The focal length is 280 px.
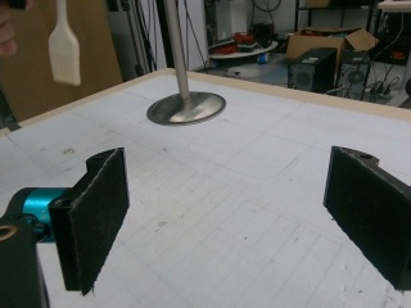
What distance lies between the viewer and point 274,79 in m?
2.603

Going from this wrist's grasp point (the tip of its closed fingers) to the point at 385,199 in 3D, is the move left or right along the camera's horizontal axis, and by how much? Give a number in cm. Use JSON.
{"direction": "right", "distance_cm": 4.1}

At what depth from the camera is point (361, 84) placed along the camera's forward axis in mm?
1649

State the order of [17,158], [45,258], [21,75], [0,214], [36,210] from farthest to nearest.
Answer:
[21,75] → [17,158] → [0,214] → [45,258] → [36,210]

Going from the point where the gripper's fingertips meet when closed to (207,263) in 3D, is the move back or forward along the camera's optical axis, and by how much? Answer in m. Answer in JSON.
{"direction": "forward", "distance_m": 0.124}

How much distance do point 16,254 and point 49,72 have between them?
6.149 feet

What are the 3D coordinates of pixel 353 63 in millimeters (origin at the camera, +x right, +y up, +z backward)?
(854, 523, -1624)

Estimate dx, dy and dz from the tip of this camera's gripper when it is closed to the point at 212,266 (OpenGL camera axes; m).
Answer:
(0.000, -0.088, -0.122)

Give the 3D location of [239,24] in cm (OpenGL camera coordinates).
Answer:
(41.1, 158.5, -339.0)

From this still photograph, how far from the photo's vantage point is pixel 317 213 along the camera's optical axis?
0.894 feet

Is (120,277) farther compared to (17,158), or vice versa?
(17,158)

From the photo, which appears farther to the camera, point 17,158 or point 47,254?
point 17,158

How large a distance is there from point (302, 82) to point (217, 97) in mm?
1383

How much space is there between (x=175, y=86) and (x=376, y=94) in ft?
5.935

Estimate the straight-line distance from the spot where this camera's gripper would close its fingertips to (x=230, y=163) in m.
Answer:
0.246

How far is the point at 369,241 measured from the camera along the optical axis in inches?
3.19

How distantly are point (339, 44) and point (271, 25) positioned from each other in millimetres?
1335

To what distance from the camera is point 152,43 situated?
1502mm

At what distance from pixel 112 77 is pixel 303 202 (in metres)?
1.911

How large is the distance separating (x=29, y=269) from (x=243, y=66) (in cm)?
316.7

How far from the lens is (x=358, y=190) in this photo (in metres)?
0.085

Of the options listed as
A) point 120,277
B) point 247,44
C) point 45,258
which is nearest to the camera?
point 120,277

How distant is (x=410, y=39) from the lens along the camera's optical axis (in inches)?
90.04

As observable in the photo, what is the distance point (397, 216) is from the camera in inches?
2.72

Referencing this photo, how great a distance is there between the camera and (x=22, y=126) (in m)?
0.550

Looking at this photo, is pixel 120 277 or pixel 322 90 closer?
pixel 120 277

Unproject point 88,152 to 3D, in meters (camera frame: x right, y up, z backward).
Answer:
(-0.180, 0.003, -0.422)
